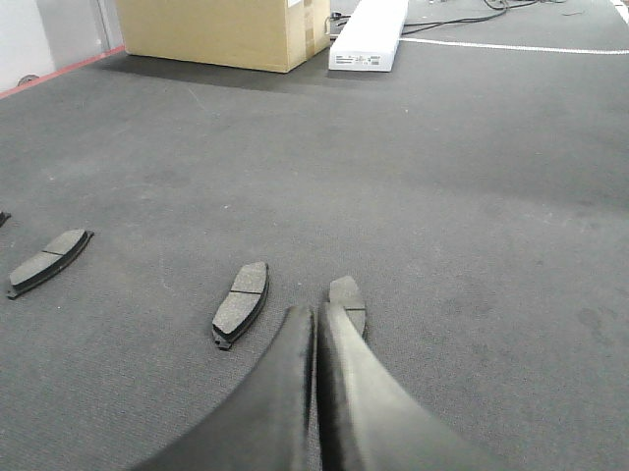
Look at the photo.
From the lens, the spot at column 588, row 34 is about 127.9 centimetres away.
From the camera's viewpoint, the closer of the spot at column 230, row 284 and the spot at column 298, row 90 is the spot at column 230, row 284.
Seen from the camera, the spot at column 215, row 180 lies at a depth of 68.8 centimetres.
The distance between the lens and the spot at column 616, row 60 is 109.3 centimetres.
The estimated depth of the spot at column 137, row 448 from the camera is 35.9 centimetres.
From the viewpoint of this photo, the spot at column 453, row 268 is 51.3 centimetres away.
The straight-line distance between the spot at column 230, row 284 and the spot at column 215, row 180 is 22.7 centimetres.
